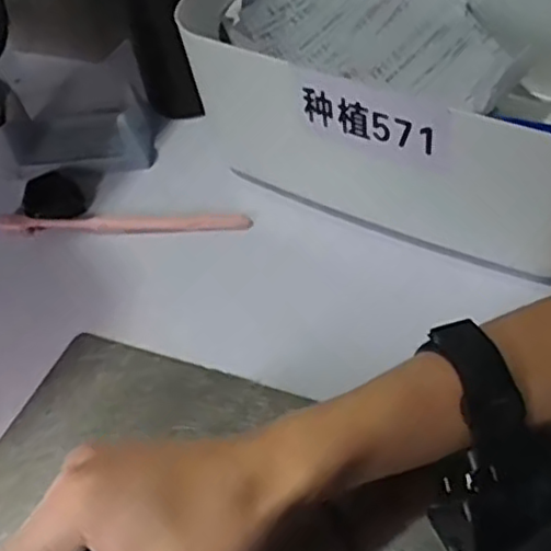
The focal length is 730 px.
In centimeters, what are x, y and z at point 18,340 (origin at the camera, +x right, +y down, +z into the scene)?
(-15.6, 3.9, 46.1)

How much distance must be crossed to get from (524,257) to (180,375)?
0.698 feet

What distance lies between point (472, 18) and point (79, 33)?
32.8cm

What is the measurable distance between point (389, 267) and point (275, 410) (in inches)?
4.90

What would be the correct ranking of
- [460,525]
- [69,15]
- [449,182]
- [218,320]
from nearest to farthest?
[460,525] < [449,182] < [218,320] < [69,15]

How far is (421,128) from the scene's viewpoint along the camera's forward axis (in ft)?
1.24

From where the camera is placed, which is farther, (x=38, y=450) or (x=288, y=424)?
(x=38, y=450)

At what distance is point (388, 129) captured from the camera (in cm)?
39.3

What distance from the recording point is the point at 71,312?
0.47 meters

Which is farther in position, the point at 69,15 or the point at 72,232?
the point at 69,15

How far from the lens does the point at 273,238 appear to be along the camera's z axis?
48.5 centimetres

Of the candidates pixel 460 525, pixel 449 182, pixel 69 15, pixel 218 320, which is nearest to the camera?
pixel 460 525

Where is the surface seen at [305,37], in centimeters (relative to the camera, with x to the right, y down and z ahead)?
(2.2, -17.3, 52.8)

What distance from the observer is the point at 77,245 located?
0.49 m

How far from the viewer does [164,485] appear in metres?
0.28

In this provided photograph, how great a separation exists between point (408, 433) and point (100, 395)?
18.9cm

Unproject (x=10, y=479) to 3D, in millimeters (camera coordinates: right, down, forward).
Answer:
(-137, 106, 393)

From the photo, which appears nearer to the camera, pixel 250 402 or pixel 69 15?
pixel 250 402

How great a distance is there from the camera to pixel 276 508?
0.29 meters

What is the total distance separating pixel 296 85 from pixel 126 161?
177mm

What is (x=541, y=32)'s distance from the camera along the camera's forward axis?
0.50m

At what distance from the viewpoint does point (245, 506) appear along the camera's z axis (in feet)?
0.93
